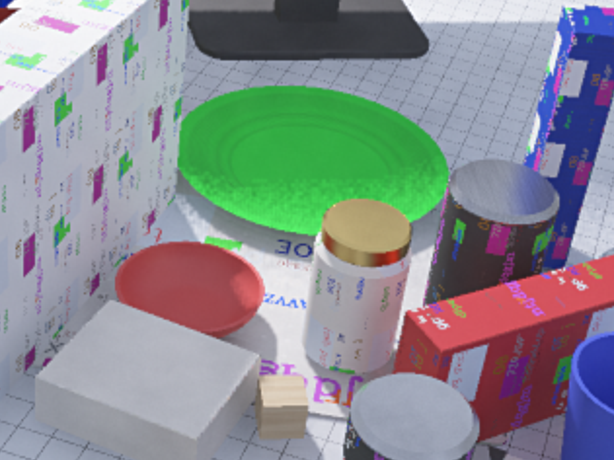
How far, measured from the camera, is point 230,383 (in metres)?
0.800

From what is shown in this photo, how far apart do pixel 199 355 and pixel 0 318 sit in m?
0.118

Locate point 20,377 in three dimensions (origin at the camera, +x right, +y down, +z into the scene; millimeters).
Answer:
(-174, 90, 835)

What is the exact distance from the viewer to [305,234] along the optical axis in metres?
0.994

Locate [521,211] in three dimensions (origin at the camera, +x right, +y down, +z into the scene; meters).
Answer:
(0.136, -0.012, 0.852)

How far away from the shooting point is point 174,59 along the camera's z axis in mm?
925

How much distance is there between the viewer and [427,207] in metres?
1.013

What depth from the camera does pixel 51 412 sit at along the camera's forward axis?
2.614 feet

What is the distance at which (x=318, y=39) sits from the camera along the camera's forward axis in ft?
4.047

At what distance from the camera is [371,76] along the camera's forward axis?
1.210 metres

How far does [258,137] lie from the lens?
42.89 inches
